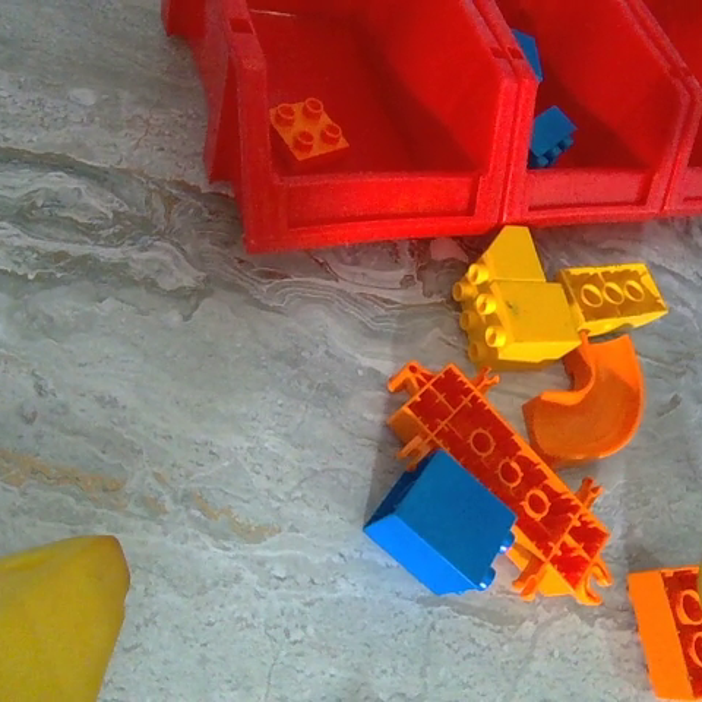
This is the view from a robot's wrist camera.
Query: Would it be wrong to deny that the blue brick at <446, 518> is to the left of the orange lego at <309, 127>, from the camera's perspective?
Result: no
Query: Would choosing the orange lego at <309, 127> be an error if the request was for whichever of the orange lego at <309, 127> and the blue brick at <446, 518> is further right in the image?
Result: yes
